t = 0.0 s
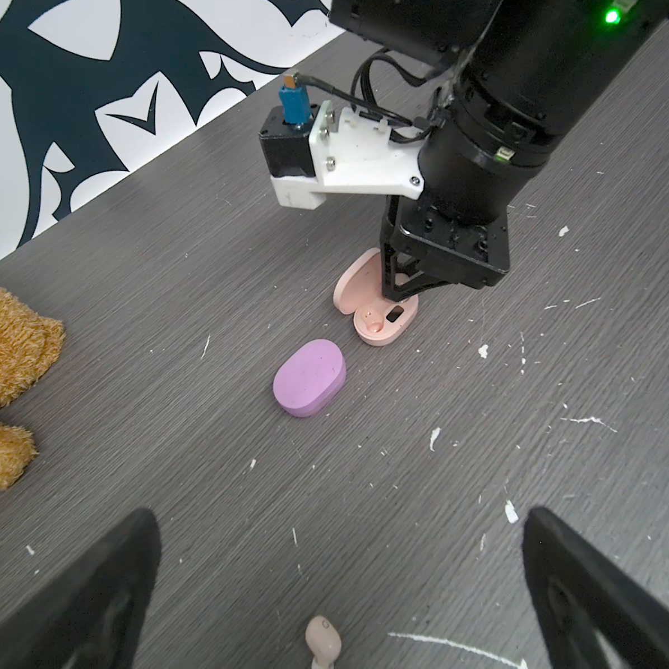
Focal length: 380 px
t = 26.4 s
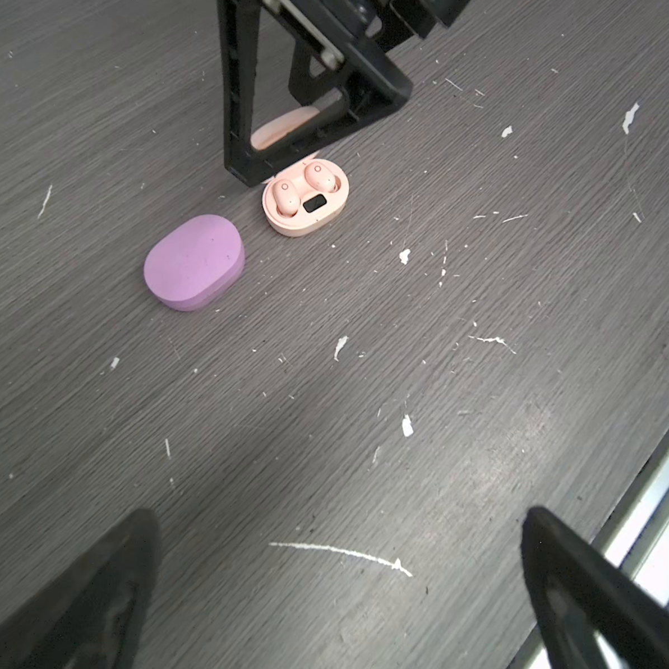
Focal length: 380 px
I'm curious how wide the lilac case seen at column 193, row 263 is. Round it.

Maybe 6 centimeters.

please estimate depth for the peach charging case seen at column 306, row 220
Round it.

24 centimeters, roughly.

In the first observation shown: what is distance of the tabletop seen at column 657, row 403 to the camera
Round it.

Its depth is about 25 centimeters.

